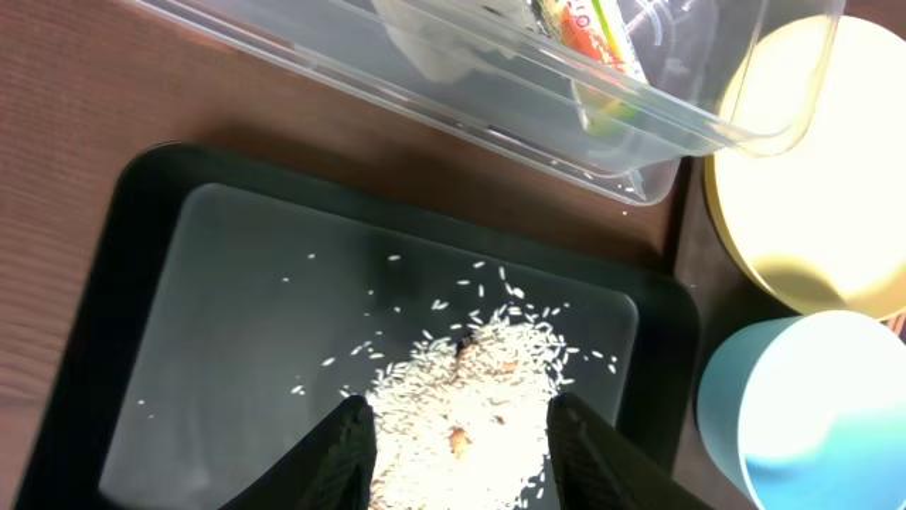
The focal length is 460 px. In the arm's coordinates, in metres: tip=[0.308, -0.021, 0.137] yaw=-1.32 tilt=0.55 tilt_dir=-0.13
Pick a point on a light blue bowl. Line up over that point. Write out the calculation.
Light blue bowl: at (803, 380)
Going straight down, the gripper lands at: (392, 335)
Gap right in the picture ~ 0.248 m
Gap up in the picture ~ -0.032 m
Picture right, in the arm's axes = (cos(yaw), sin(yaw)) = (cos(-1.32), sin(-1.32)) = (0.248, -0.969)
Picture up, in the arm's axes = (-sin(yaw), cos(yaw)) = (0.969, 0.248)
Move = gap right * picture right + gap up * picture up = 0.248 * (0.248, -0.969) + (-0.032) * (0.969, 0.248) = (0.030, -0.248) m
Target = tip + move = (0.308, -0.021) + (0.030, -0.248) = (0.338, -0.269) m
Length of the move = sqrt(0.030**2 + (-0.248)**2) = 0.250 m
Lined up before moving (within 0.02 m)? 0.250 >= 0.02, so no
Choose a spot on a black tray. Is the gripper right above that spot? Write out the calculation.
Black tray: at (208, 292)
Going straight down, the gripper lands at: (392, 335)
Gap right in the picture ~ -0.087 m
Gap up in the picture ~ 0.021 m
Picture right, in the arm's axes = (cos(yaw), sin(yaw)) = (cos(-1.32), sin(-1.32)) = (0.248, -0.969)
Picture up, in the arm's axes = (-sin(yaw), cos(yaw)) = (0.969, 0.248)
Move = gap right * picture right + gap up * picture up = -0.087 * (0.248, -0.969) + 0.021 * (0.969, 0.248) = (-0.001, 0.090) m
Target = tip + move = (0.308, -0.021) + (-0.001, 0.090) = (0.307, 0.069) m
Length of the move = sqrt((-0.001)**2 + 0.090**2) = 0.090 m
Lined up (within 0.02 m)? 0.090 >= 0.02, so no
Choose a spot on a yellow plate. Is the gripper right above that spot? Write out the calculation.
Yellow plate: at (807, 204)
Going straight down, the gripper lands at: (392, 335)
Gap right in the picture ~ 0.257 m
Gap up in the picture ~ 0.077 m
Picture right, in the arm's axes = (cos(yaw), sin(yaw)) = (cos(-1.32), sin(-1.32)) = (0.248, -0.969)
Picture up, in the arm's axes = (-sin(yaw), cos(yaw)) = (0.969, 0.248)
Move = gap right * picture right + gap up * picture up = 0.257 * (0.248, -0.969) + 0.077 * (0.969, 0.248) = (0.138, -0.230) m
Target = tip + move = (0.308, -0.021) + (0.138, -0.230) = (0.446, -0.251) m
Length of the move = sqrt(0.138**2 + (-0.230)**2) = 0.268 m
Lined up (within 0.02 m)? 0.268 >= 0.02, so no
